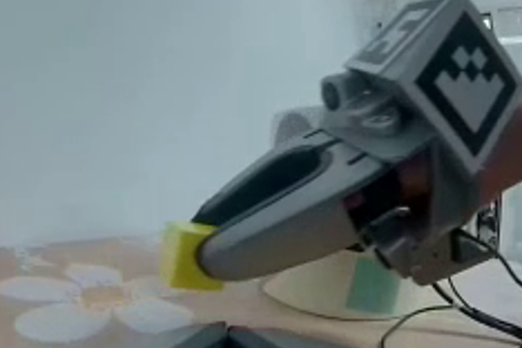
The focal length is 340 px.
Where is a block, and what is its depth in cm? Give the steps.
Location: (186, 253)
Opposite edges: (191, 224), (191, 291)
Size in the image = 291 - 224 = 67 px
Physical size ≈ 3.5 cm
Distance = focal length * physical size / size in the image = 340 * 3.5 / 67 = 17.8 cm
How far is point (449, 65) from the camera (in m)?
0.14
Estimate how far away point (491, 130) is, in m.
0.14
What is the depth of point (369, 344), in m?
0.22
